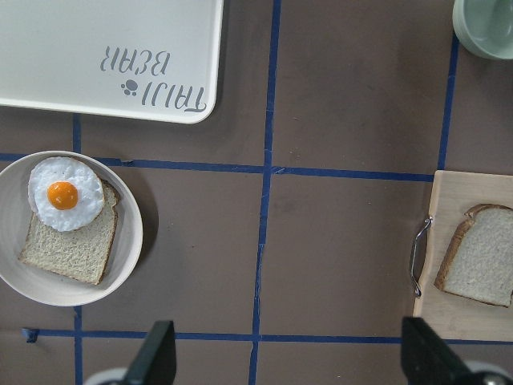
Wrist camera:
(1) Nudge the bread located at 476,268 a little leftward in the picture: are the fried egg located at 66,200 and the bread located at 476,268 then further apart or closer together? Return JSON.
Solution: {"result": "closer together"}
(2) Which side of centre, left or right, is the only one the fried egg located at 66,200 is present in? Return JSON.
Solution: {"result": "left"}
